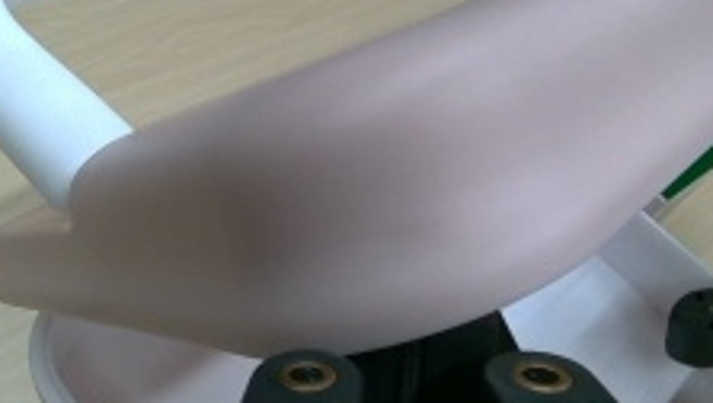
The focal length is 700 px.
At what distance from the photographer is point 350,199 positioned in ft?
0.24

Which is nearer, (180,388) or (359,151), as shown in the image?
(359,151)

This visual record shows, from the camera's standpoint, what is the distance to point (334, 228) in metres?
0.07

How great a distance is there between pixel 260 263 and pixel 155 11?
1.426 ft

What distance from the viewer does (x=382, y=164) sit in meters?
0.07

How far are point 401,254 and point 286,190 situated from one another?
0.01 m

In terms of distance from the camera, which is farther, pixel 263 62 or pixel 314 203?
pixel 263 62

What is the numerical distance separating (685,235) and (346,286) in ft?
1.53

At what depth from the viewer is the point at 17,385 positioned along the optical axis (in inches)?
11.36

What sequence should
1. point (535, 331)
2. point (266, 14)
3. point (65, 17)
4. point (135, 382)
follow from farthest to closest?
point (266, 14), point (65, 17), point (535, 331), point (135, 382)

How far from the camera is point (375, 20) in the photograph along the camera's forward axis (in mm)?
538

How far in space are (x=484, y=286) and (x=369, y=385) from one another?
0.061ft

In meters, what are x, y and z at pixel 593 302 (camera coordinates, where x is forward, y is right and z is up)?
(0.281, 0.094, -0.041)

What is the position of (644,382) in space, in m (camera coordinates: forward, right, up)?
(0.265, 0.109, -0.069)

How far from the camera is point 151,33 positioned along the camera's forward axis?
1.495 feet

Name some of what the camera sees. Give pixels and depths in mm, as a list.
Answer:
- lid (477, 151): 75 mm

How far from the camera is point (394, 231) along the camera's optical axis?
7.4 cm

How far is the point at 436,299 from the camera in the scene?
3.05 inches
